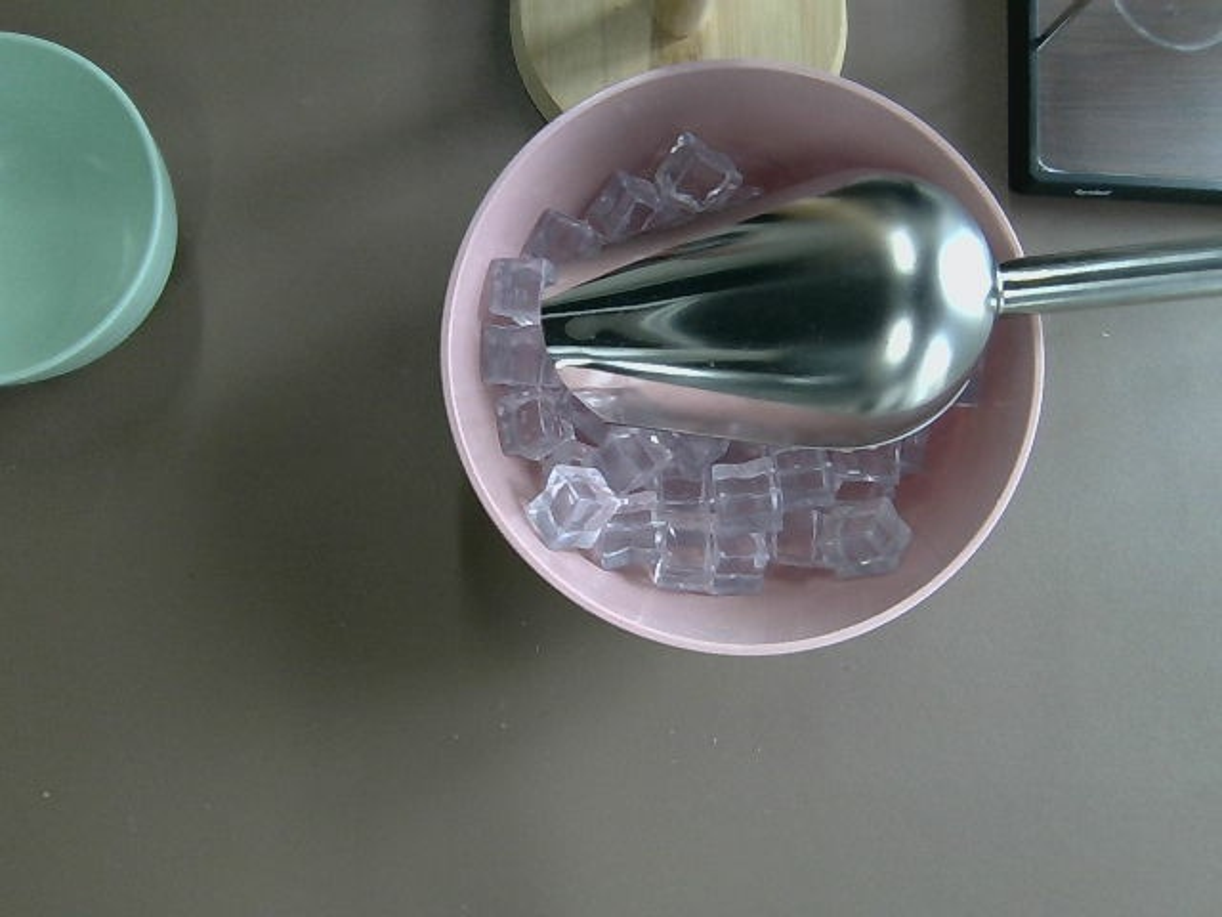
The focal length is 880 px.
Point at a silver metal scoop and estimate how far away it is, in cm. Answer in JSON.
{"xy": [829, 319], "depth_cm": 27.3}
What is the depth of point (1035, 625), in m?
0.377
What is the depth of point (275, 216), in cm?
38.1
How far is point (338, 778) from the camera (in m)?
0.360
